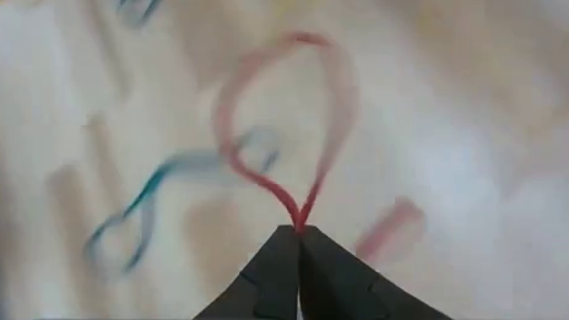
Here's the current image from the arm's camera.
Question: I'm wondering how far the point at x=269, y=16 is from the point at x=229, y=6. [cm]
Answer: Roughly 3.2 centimetres in a straight line.

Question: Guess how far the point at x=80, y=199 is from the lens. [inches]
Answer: Roughly 10.5 inches.

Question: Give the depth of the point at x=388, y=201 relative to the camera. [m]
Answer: The point at x=388, y=201 sits about 0.228 metres away.

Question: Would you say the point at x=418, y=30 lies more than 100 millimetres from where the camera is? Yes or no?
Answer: Yes

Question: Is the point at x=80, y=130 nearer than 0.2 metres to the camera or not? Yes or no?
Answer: No

